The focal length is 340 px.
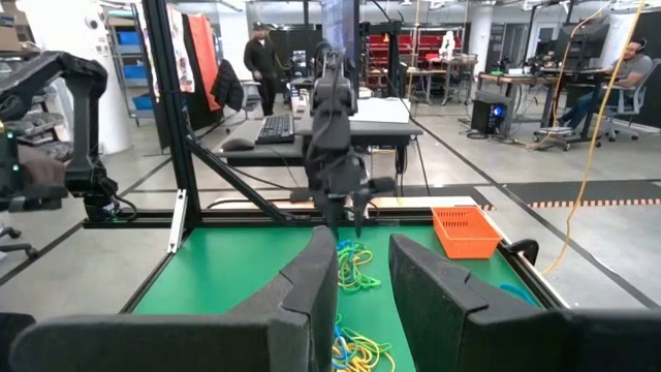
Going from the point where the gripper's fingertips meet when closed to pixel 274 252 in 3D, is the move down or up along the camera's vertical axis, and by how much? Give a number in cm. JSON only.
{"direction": "down", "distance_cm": 12.2}

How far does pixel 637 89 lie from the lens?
13.014 ft

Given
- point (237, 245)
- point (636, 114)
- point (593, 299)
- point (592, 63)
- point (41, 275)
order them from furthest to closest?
point (636, 114)
point (592, 63)
point (41, 275)
point (593, 299)
point (237, 245)

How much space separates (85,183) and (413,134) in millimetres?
984

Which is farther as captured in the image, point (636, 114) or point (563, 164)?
point (636, 114)

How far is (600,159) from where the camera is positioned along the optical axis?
3772mm

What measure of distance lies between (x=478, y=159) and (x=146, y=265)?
3380 millimetres

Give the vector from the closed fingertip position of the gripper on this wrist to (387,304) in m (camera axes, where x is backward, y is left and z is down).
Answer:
(-0.478, -0.084, 0.185)

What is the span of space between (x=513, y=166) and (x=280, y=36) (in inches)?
122.97

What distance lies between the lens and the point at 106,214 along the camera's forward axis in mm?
845

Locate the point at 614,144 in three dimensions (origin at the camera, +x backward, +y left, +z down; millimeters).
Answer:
(-4315, -3631, -566)

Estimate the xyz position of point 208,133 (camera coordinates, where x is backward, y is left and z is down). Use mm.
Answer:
(-4226, 1583, -679)

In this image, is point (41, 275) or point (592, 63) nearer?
point (41, 275)

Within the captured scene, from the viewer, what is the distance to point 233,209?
0.895 metres

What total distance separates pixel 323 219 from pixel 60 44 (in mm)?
3517

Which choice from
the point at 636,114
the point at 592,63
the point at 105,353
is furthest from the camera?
the point at 636,114

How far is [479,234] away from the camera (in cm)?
77.0

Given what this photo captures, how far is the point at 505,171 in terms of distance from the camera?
3472mm

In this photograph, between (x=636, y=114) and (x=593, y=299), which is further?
(x=636, y=114)

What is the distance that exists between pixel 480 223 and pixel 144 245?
2341 mm

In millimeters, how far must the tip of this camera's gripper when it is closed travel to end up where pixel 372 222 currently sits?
731

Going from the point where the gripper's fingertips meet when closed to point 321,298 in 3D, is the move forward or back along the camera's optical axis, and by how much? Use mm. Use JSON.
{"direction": "back", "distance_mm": 41}

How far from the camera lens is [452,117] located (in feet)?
18.210

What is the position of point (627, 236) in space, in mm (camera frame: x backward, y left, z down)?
(-2314, -2041, 336)

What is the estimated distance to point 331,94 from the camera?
533 millimetres

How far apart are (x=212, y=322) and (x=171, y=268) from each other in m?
0.736

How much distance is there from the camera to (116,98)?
12.055 ft
